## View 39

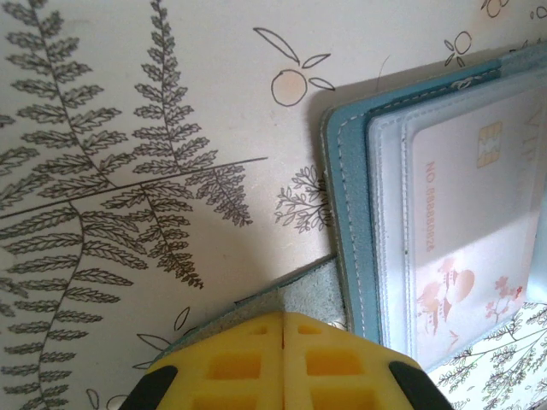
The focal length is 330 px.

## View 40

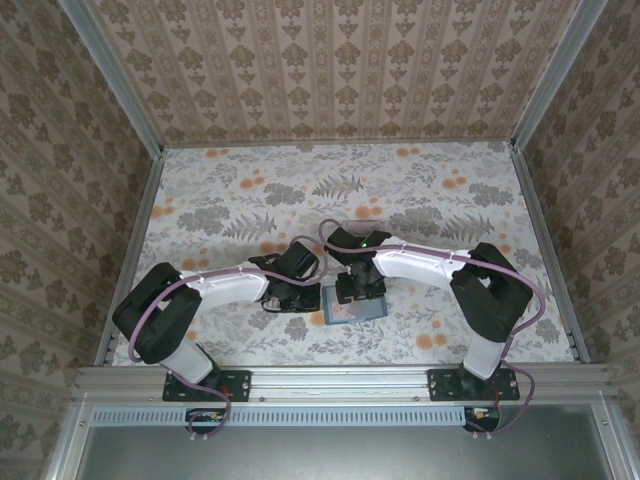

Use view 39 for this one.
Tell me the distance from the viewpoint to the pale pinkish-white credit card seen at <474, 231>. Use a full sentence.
In camera coordinates, the pale pinkish-white credit card seen at <474, 231> has a depth of 10.2 cm.
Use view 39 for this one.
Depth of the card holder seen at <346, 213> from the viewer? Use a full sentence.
The card holder seen at <346, 213> lies at roughly 8.5 cm from the camera.
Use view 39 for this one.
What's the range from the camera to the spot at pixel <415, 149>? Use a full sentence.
In camera coordinates, the spot at pixel <415, 149> has a depth of 8.3 cm.
